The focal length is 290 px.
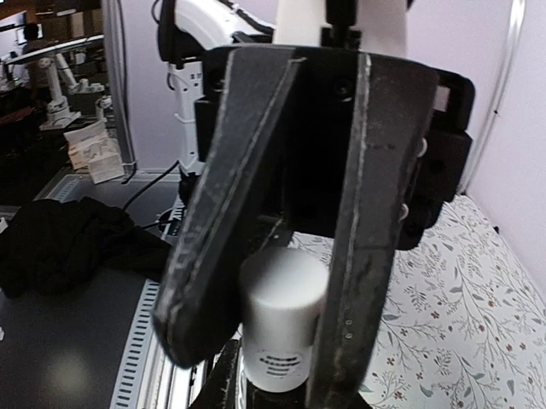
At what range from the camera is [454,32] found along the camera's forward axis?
1.805ft

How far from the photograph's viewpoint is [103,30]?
1.752 feet

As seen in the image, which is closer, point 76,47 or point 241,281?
point 241,281

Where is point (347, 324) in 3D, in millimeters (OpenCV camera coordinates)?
(9, 15, 33)

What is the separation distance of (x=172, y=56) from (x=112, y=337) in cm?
43.4

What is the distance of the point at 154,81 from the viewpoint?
62.6 cm

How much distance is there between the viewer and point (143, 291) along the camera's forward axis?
0.46 m

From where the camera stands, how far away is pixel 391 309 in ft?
1.49

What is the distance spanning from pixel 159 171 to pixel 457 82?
0.78m

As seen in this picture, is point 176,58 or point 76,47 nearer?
point 176,58

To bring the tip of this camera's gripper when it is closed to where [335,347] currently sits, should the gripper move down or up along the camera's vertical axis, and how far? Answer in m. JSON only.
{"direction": "up", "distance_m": 0.034}

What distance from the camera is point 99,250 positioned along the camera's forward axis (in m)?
0.47

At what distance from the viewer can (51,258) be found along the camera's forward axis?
1.337ft

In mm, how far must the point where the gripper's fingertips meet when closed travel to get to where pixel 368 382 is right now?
358

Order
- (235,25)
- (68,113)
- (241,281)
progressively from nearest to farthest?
(241,281) → (235,25) → (68,113)

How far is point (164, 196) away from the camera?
0.68 metres

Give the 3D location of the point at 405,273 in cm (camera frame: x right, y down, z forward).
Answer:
(26.1, 14.0, 52.4)

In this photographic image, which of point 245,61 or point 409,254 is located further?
point 409,254

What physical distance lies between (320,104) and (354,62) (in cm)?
1.5

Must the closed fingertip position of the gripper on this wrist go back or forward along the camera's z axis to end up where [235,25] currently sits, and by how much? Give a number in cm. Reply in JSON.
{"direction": "forward", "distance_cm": 16.7}

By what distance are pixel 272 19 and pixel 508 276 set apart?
0.80m

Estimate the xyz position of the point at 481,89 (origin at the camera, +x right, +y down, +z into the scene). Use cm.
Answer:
(58.7, -31.9, 63.5)

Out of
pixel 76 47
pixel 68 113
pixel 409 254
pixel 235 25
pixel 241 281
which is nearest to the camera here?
pixel 241 281

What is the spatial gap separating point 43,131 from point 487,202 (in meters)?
1.70

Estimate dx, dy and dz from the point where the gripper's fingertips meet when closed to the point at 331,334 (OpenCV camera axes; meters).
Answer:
(0.006, -0.036, -0.060)

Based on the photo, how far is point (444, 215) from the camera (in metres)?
0.68

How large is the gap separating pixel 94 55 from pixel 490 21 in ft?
3.70
